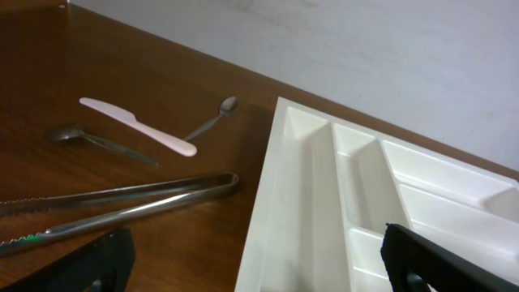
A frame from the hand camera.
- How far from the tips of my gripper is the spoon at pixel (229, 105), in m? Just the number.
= 0.39
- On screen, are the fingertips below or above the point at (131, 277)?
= above
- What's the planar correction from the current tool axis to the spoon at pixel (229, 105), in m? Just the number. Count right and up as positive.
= -0.05, -0.07
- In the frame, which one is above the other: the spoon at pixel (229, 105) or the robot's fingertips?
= the spoon at pixel (229, 105)
